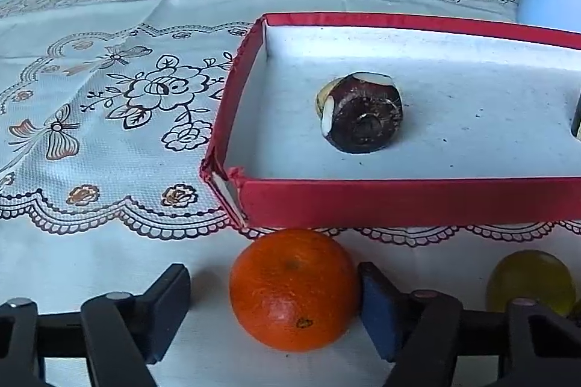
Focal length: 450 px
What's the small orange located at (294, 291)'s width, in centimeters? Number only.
4.0

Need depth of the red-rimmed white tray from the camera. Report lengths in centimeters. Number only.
23.9

